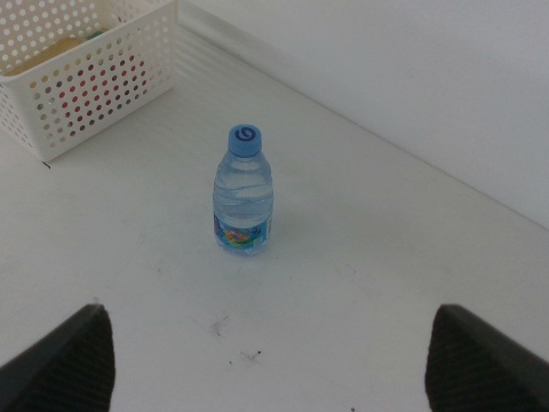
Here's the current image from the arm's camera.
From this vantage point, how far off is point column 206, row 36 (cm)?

85.8 centimeters

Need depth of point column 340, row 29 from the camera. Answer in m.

0.683 meters

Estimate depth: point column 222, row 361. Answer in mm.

508 millimeters

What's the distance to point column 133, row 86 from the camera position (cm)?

68.9 centimeters

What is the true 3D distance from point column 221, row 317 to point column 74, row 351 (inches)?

17.9 inches

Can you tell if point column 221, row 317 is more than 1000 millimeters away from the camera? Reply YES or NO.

NO

